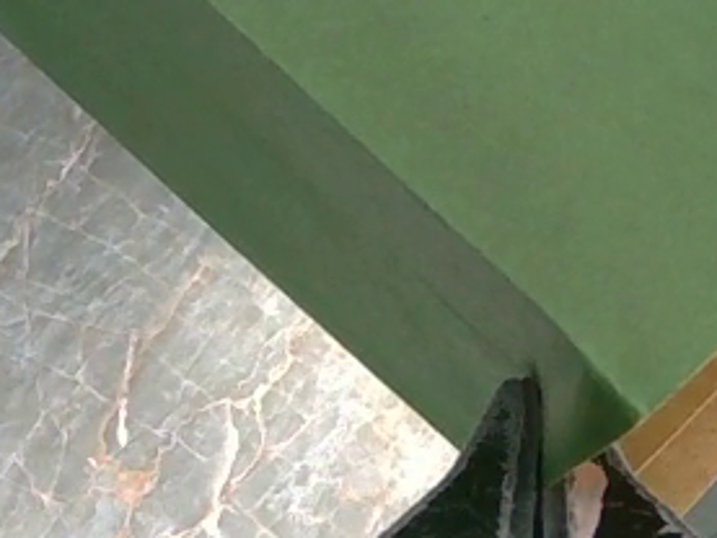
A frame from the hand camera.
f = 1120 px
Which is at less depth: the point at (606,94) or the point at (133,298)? The point at (606,94) is closer to the camera.
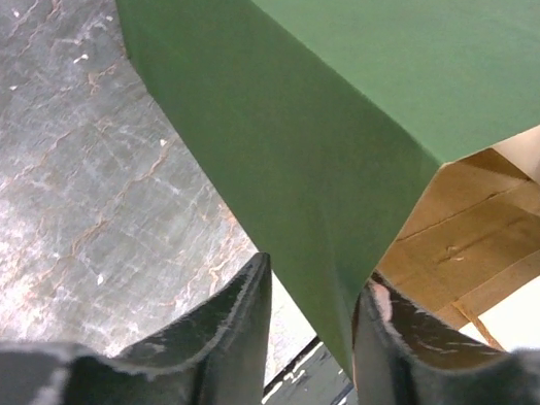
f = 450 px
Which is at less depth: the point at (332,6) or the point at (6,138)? The point at (332,6) is closer to the camera.
